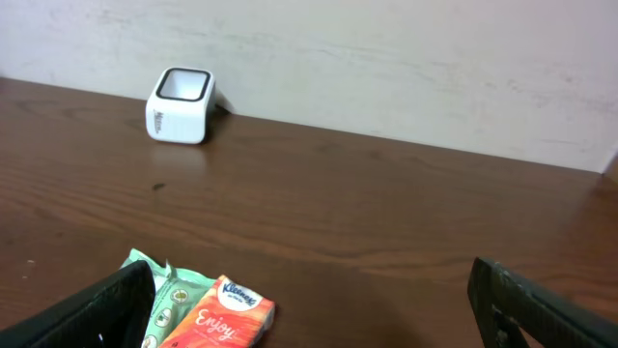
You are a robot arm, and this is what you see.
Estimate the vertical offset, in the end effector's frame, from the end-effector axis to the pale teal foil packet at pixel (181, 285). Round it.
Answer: down: 0.11 meters
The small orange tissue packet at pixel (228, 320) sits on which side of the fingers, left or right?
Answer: left
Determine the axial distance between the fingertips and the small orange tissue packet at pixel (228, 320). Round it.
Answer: approx. 0.08 meters
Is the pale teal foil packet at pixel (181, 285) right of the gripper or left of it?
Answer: left
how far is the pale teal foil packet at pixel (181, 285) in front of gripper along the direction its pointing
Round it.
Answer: approx. 0.11 meters
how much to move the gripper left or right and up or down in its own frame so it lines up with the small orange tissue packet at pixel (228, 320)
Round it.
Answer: left: 0.05 meters; down: 0.11 meters
